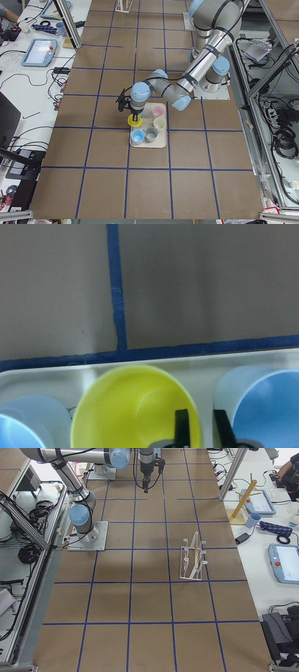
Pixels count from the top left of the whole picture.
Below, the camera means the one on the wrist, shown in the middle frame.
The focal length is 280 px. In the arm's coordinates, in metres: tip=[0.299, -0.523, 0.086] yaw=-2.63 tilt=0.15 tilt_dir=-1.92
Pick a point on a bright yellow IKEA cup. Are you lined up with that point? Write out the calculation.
Bright yellow IKEA cup: pixel (128, 423)
Spot straight below the gripper: (198, 423)
Offset right in the picture: about -0.043 m
Offset up in the picture: about -0.014 m
Picture right, in the arm's axes = (cos(yaw), sin(yaw)) = (cos(-2.63), sin(-2.63)) = (-0.872, -0.490)
Picture up, in the arm's axes = (-sin(yaw), cos(yaw)) = (0.490, -0.872)
Move = offset right * picture right + offset up * picture up = -0.043 * (-0.872, -0.490) + (-0.014) * (0.490, -0.872) = (0.031, 0.033) m
Target = tip + move = (0.299, -0.523) + (0.031, 0.033) = (0.330, -0.490) m
Distance to move = sqrt(0.031^2 + 0.033^2) = 0.045 m
Lined up (within 0.02 m)? 0.045 >= 0.02, so no
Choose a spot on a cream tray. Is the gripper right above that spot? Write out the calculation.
Cream tray: pixel (166, 366)
Spot straight below the gripper: (198, 423)
Offset right in the picture: about -0.013 m
Offset up in the picture: about 0.023 m
Picture right, in the arm's axes = (cos(yaw), sin(yaw)) = (cos(-2.63), sin(-2.63)) = (-0.872, -0.490)
Picture up, in the arm's axes = (-sin(yaw), cos(yaw)) = (0.490, -0.872)
Move = offset right * picture right + offset up * picture up = -0.013 * (-0.872, -0.490) + 0.023 * (0.490, -0.872) = (0.023, -0.014) m
Target = tip + move = (0.299, -0.523) + (0.023, -0.014) = (0.322, -0.537) m
Distance to move = sqrt(0.023^2 + (-0.014)^2) = 0.027 m
Lined up (within 0.02 m)? 0.027 >= 0.02, so no
